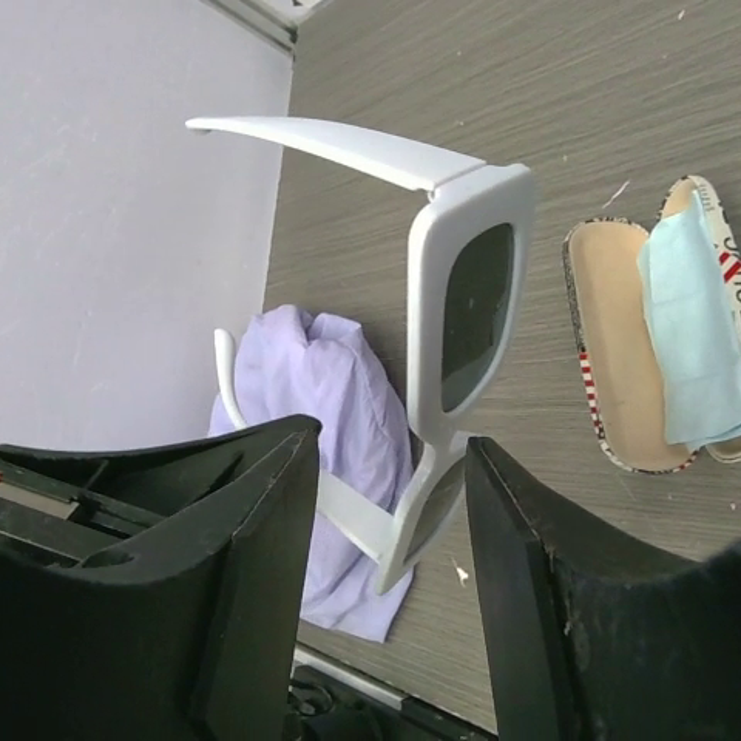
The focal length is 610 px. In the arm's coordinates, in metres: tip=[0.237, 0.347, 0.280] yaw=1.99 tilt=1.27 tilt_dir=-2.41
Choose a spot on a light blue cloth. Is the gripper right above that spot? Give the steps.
Light blue cloth: pixel (687, 307)
Going straight down, the gripper lands at: (442, 457)
Gap right in the image ~ -0.006 m, after correcting for the viewing angle (in raw pixels, the point is right of the landing spot)
Gap up in the image ~ 0.109 m
Image right, in the arm's axes = (cos(yaw), sin(yaw)) = (cos(1.99), sin(1.99)) = (-0.407, 0.913)
Image up, in the arm's axes = (-sin(yaw), cos(yaw)) = (-0.913, -0.407)
Move = gap right * image right + gap up * image up = -0.006 * (-0.407, 0.913) + 0.109 * (-0.913, -0.407) = (-0.097, -0.050) m
Target = tip + move = (0.237, 0.347) + (-0.097, -0.050) = (0.140, 0.297) m
Distance to move = sqrt((-0.097)**2 + (-0.050)**2) = 0.109 m
Lined up (within 0.02 m)? 0.109 >= 0.02, so no
